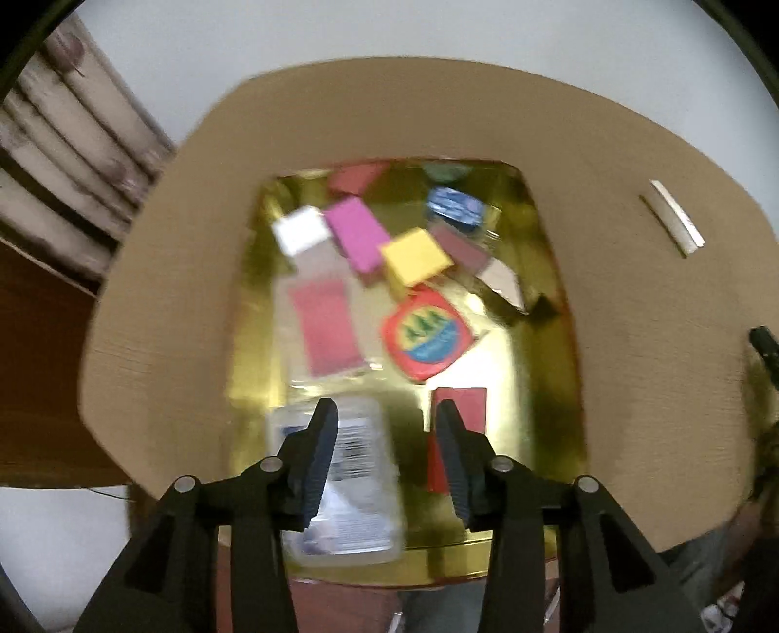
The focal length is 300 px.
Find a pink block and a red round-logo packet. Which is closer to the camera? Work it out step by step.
Pink block: pixel (355, 234), depth ≈ 18.0 cm
Red round-logo packet: pixel (428, 331), depth ≈ 15.9 cm
Comparison: 15.9 < 18.0
Answer: red round-logo packet
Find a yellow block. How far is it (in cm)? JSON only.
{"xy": [419, 259], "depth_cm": 16.2}
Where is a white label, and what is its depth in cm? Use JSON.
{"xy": [361, 486], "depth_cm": 12.1}
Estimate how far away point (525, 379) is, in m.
0.168
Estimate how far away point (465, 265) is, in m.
0.168
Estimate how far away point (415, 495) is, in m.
0.152
